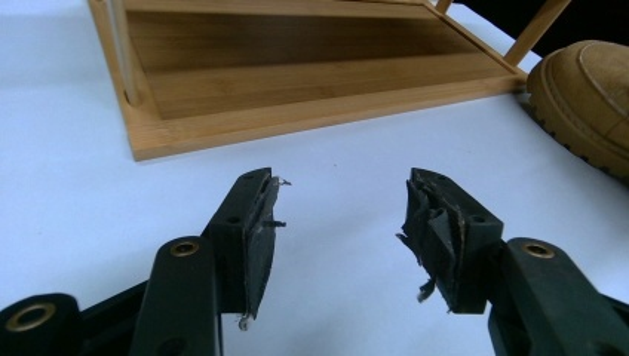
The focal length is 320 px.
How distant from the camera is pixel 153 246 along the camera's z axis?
156 millimetres

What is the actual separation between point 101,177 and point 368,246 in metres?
0.15

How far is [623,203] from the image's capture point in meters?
0.30

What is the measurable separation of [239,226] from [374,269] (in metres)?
0.12

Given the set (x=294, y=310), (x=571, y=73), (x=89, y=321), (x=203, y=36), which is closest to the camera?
(x=89, y=321)

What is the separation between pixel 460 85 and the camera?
344 millimetres

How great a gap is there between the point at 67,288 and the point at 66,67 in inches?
6.33

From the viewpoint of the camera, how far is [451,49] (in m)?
0.41

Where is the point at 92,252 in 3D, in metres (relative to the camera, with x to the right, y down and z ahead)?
(-0.101, 0.035, 0.146)

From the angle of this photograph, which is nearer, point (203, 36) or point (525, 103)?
point (203, 36)

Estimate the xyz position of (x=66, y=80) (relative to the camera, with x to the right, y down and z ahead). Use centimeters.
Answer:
(-16.3, -6.4, 21.0)

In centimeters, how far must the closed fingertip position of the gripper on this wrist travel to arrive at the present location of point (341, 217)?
8.9

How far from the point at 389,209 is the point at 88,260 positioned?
169mm

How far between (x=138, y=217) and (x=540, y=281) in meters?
0.17

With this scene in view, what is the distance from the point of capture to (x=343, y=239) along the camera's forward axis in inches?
7.43

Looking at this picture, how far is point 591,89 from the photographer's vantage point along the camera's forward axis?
0.31 m

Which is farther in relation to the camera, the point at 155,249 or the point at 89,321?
the point at 155,249

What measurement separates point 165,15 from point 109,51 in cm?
7.9

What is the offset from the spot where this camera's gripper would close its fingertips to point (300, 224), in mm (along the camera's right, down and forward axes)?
(-18, 21, 75)

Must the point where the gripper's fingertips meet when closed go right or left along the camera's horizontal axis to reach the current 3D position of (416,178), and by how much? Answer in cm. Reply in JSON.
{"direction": "right", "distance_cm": 2.5}

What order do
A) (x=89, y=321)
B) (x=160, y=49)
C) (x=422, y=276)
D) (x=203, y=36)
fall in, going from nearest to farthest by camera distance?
(x=89, y=321)
(x=422, y=276)
(x=160, y=49)
(x=203, y=36)

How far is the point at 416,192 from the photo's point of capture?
0.11 m

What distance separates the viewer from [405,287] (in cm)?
17.9

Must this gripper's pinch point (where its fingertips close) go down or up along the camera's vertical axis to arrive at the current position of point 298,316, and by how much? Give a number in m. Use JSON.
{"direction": "down", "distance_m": 0.060}

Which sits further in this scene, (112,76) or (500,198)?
(500,198)

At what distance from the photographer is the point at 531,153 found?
317 millimetres

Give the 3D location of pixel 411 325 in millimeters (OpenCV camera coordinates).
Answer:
(51, 77, 165)
